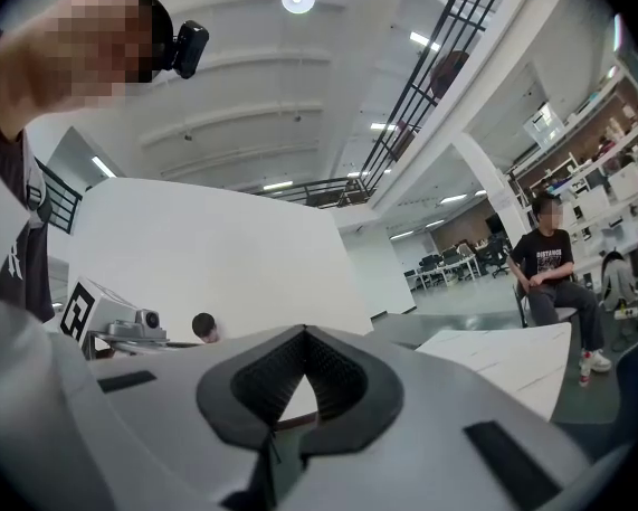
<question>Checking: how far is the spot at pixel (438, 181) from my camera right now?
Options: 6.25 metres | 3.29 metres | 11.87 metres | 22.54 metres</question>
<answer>3.29 metres</answer>
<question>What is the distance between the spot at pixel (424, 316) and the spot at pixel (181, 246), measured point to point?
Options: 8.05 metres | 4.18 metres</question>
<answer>4.18 metres</answer>
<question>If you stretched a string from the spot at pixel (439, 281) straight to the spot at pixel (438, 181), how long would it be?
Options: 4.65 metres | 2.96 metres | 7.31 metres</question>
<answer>4.65 metres</answer>
